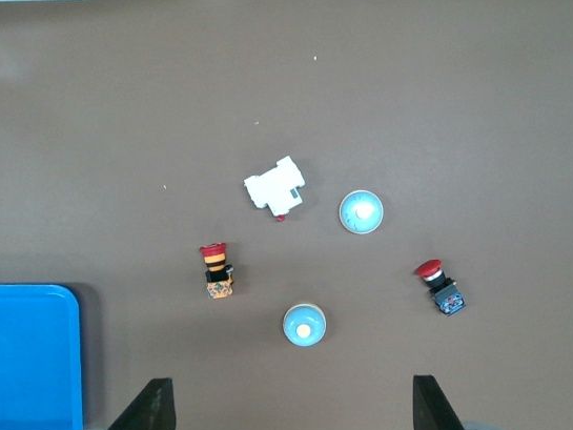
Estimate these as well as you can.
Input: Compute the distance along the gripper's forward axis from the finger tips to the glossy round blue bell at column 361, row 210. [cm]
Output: Approximately 41.2cm.
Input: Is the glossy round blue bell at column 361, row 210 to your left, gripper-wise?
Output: No.
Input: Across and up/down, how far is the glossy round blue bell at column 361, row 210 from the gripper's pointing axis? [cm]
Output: 7.2cm to the right and 4.7cm up.
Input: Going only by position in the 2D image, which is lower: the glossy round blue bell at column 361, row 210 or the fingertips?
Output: The fingertips.
